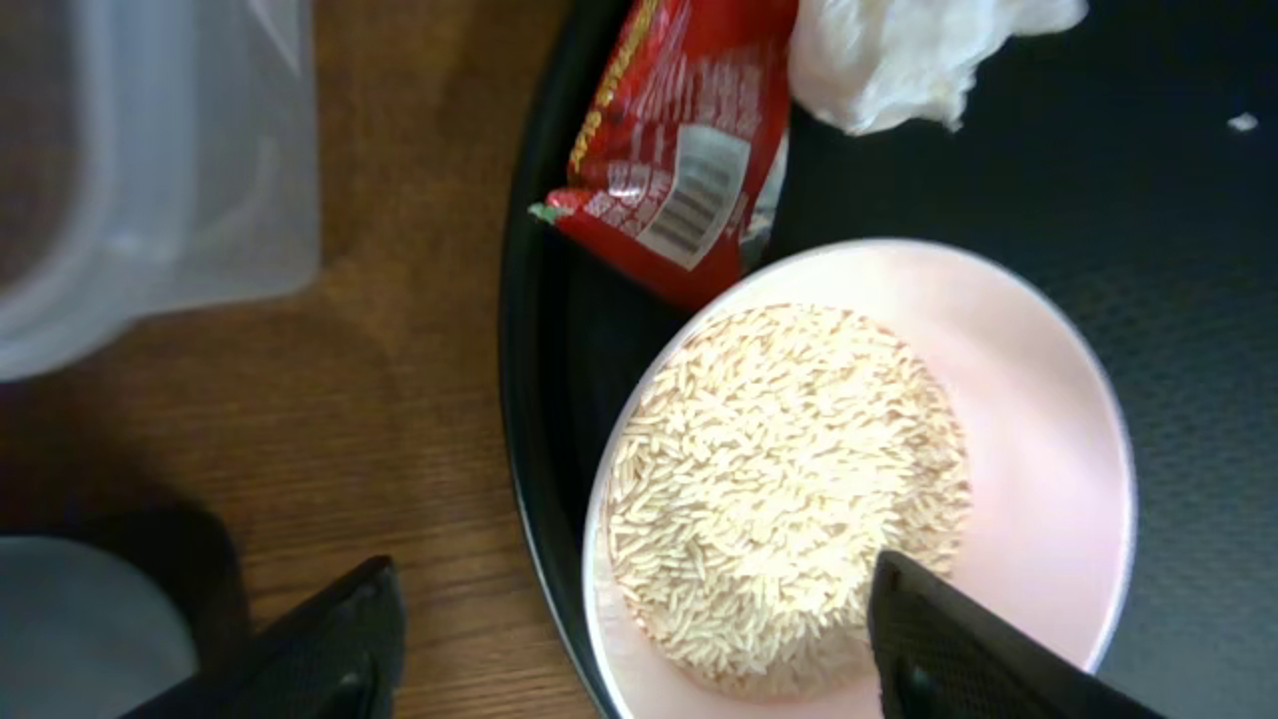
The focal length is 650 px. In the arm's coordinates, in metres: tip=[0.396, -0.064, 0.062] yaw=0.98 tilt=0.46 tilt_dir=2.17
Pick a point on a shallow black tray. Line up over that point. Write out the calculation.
Shallow black tray: pixel (1099, 182)
Spot straight below the gripper: (597, 505)
Gap right in the picture ≈ 0.154 m
Gap up in the picture ≈ 0.085 m
Picture right, in the arm's axes = (cos(yaw), sin(yaw)) = (cos(0.98), sin(0.98)) = (0.557, 0.830)
Picture up, in the arm's axes = (-sin(yaw), cos(yaw)) = (-0.830, 0.557)
Move = gap right × picture right + gap up × picture up = 0.154 × (0.557, 0.830) + 0.085 × (-0.830, 0.557) = (0.015, 0.175) m
New position = tip + move = (0.396, -0.064) + (0.015, 0.175) = (0.411, 0.111) m
Length of the move = √(0.015² + 0.175²) = 0.176 m
Lined up to begin with (within 0.02 m)? 0.176 ≥ 0.02, so no
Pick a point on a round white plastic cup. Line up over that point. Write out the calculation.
Round white plastic cup: pixel (1049, 542)
Spot straight below the gripper: (597, 505)
Gap right in the picture ≈ 0.107 m
Gap up in the picture ≈ -0.010 m
Picture right, in the arm's axes = (cos(yaw), sin(yaw)) = (cos(0.98), sin(0.98)) = (0.557, 0.830)
Picture up, in the arm's axes = (-sin(yaw), cos(yaw)) = (-0.830, 0.557)
Move = gap right × picture right + gap up × picture up = 0.107 × (0.557, 0.830) + (-0.010) × (-0.830, 0.557) = (0.068, 0.083) m
New position = tip + move = (0.396, -0.064) + (0.068, 0.083) = (0.464, 0.019) m
Length of the move = √(0.068² + 0.083²) = 0.107 m
Lined up to begin with (within 0.02 m)? 0.107 ≥ 0.02, so no
